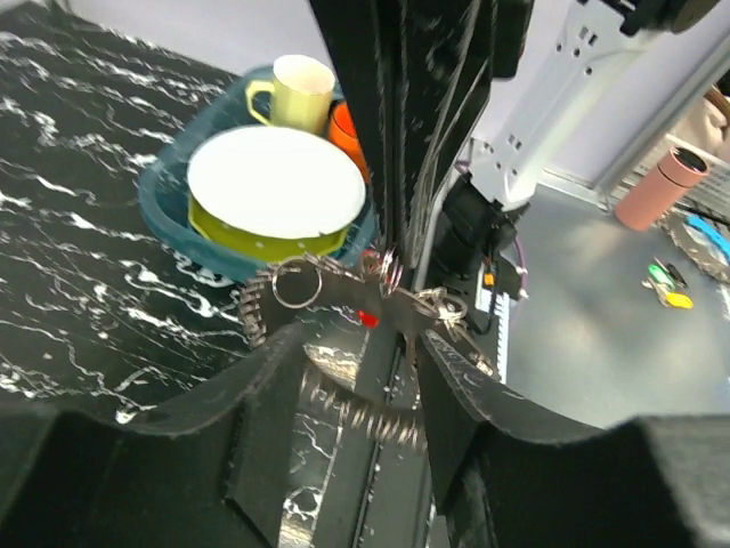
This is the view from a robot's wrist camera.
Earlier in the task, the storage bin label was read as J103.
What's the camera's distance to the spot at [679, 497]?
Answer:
3.0 cm
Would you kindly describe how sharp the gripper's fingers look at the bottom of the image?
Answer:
The gripper's fingers look somewhat blurry and soft.
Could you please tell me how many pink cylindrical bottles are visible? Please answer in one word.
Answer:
One
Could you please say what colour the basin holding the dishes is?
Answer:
Dark teal
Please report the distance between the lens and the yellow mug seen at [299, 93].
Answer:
57.1 cm
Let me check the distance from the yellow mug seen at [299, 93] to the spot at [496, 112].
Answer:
37.3 cm
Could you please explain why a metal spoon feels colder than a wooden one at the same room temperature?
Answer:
Metal conducts heat away from your hand faster than wood does.
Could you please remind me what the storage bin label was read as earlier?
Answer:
J103
